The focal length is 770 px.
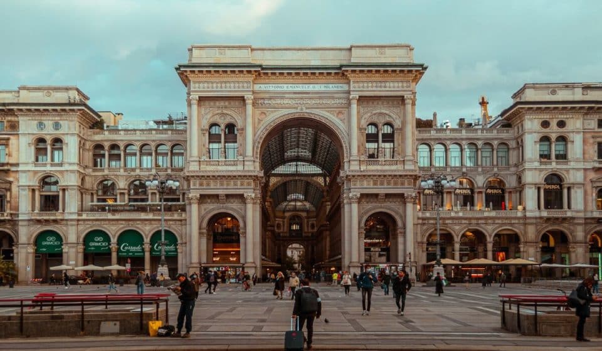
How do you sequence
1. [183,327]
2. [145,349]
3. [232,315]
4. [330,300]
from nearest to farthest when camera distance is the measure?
[145,349] < [183,327] < [232,315] < [330,300]

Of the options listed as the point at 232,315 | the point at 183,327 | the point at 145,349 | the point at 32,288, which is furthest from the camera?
the point at 32,288

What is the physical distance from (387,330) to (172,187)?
42.9 m

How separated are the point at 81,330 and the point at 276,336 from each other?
6.18m

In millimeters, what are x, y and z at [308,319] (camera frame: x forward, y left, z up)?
(21281, -198, -3963)

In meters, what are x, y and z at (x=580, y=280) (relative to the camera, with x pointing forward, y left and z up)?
(72.19, -26.04, -9.76)

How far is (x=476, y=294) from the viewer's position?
52531 millimetres

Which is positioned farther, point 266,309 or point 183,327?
point 266,309

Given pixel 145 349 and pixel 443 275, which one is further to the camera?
pixel 443 275

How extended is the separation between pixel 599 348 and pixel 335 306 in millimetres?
18370

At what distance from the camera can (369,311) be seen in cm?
3400

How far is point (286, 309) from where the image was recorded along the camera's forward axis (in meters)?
36.2

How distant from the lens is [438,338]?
23734mm

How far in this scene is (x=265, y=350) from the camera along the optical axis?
843 inches

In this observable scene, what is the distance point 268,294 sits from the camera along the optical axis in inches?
2151

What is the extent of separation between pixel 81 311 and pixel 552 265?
63.5 metres

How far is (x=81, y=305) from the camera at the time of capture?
2430 centimetres

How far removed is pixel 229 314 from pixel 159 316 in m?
7.73

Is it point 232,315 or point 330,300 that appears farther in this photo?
point 330,300

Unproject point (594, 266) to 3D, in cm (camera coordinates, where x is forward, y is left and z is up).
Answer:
(7388, -2802, -867)

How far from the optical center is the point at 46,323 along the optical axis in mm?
24328

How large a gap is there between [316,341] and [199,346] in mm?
3521

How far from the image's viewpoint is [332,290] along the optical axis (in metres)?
64.2
